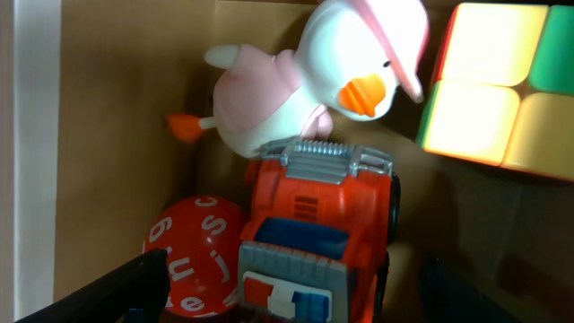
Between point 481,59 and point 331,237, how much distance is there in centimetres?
7.7

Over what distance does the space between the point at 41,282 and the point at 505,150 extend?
17.9 cm

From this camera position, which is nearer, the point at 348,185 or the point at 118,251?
the point at 348,185

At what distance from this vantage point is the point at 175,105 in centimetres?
16.4

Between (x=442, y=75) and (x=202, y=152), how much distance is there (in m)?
0.146

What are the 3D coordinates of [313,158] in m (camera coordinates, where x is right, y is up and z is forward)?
(0.010, 0.002, 0.118)

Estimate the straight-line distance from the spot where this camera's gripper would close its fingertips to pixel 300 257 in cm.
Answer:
0.5

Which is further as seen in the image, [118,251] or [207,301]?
[118,251]

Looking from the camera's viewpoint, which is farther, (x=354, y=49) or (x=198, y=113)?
(x=198, y=113)

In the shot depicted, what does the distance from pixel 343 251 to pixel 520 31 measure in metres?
0.090

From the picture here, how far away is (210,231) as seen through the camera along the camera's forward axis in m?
0.132

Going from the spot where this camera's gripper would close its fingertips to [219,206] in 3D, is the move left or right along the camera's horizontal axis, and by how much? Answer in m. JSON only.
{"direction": "left", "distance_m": 0.034}

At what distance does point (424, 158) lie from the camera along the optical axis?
0.486 ft

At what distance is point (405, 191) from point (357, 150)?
0.170 ft

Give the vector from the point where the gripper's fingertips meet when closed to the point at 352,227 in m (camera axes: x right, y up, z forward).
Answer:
(0.024, 0.010, 0.011)

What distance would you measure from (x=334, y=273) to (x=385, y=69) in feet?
0.249

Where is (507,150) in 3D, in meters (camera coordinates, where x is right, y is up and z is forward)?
(0.071, 0.004, 0.095)

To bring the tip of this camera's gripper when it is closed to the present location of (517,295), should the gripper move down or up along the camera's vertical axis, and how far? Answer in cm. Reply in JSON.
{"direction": "down", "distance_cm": 2.5}

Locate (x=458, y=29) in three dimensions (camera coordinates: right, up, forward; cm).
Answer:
(5.6, 4.4, 9.6)

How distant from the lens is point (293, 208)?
11.2 centimetres

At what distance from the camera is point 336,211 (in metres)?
0.107

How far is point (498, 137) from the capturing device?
3.75 inches

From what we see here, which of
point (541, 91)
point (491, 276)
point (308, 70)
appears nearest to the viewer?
point (541, 91)

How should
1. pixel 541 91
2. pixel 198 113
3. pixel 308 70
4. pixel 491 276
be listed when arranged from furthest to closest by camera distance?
pixel 198 113 → pixel 491 276 → pixel 308 70 → pixel 541 91

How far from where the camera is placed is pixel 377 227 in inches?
4.33

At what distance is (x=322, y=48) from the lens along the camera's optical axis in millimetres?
110

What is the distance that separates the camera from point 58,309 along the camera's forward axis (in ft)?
0.193
